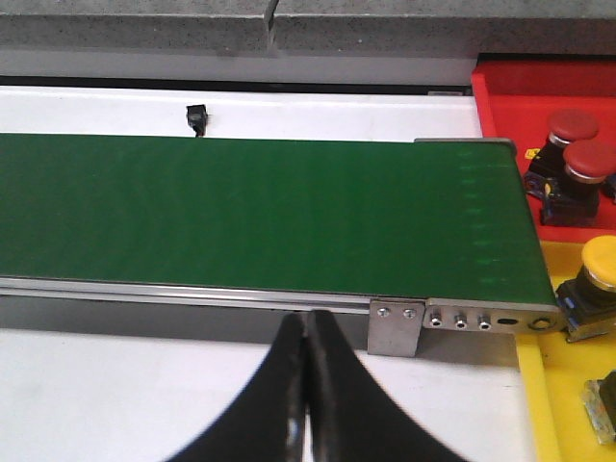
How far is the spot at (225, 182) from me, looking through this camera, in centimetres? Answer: The camera is 36.2 cm from the spot at (225, 182).
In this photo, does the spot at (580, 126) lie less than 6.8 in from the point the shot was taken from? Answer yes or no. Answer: No.
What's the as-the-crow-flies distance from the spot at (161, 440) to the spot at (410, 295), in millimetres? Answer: ~186 mm
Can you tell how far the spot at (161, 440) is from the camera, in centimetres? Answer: It's about 30.8 cm away.
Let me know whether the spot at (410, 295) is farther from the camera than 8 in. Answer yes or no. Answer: Yes.
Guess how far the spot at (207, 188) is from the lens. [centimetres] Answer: About 35.9 cm.
